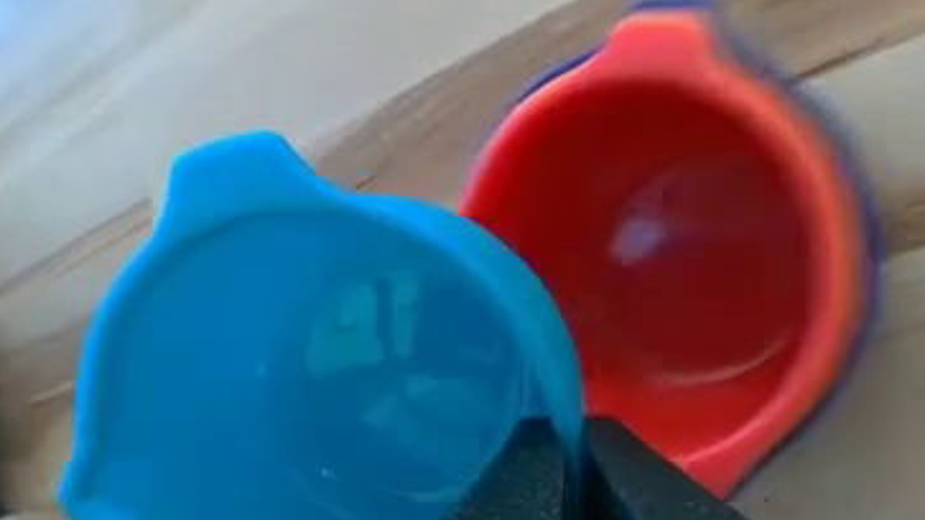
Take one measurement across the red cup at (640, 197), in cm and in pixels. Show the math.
Actual size ≈ 8.0 cm
Endpoints: (538, 90), (827, 393)
Size in pixels = sqrt((827 - 538)^2 + (393 - 90)^2) = 419 px
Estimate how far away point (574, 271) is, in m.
0.199
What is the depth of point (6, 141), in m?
0.364
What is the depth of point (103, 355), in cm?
11.3
